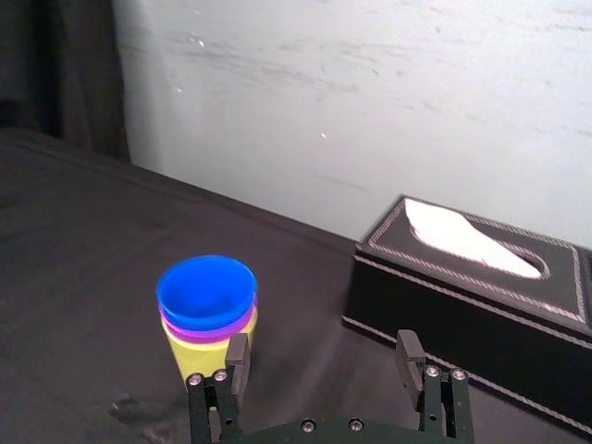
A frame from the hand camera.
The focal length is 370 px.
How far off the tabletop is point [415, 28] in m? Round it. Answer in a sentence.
It's 0.24 m up.
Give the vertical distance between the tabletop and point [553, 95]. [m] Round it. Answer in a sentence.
It's 0.18 m up.
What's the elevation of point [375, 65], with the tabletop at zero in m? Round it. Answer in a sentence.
It's 0.18 m up.
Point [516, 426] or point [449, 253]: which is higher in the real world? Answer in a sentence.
Point [449, 253] is higher.
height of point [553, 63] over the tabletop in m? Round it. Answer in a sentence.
It's 0.22 m up.
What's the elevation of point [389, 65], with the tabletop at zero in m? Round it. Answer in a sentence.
It's 0.19 m up.
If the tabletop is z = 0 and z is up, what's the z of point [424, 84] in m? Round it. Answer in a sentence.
Its height is 0.17 m.
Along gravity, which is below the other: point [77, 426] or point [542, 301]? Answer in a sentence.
Point [77, 426] is lower.
